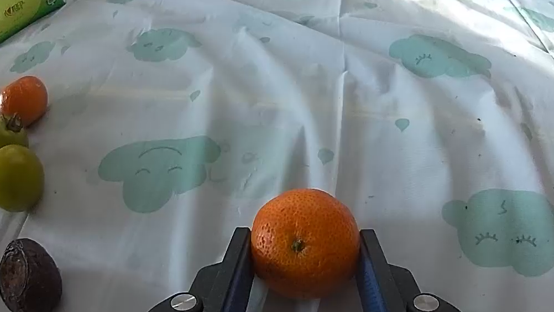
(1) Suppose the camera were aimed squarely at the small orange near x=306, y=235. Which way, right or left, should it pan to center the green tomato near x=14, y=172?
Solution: left
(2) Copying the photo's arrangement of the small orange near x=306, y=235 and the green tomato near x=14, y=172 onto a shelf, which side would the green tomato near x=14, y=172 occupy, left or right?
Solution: left
